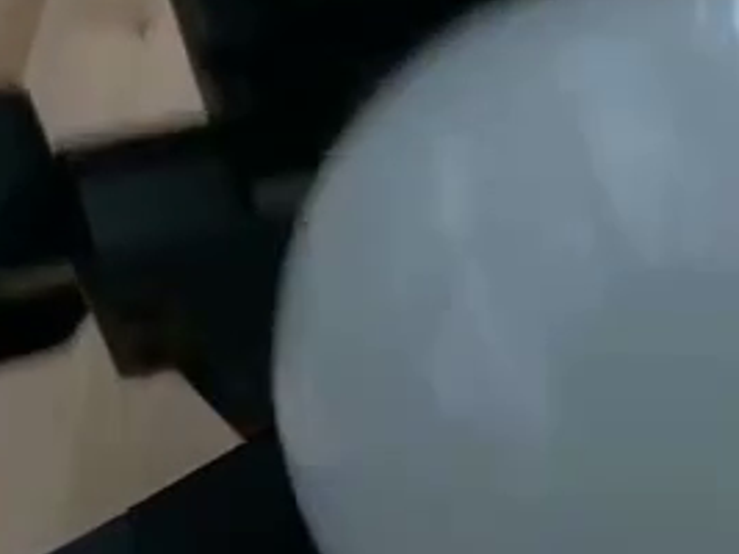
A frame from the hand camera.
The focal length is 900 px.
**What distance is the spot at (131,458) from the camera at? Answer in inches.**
Looks like 8.9 in.

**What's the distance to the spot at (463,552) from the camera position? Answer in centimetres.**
The camera is 6.7 cm from the spot at (463,552).

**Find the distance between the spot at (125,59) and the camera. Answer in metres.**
0.336 m, roughly.

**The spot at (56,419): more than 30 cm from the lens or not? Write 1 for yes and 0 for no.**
0

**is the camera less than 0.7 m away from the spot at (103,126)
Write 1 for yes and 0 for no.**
1

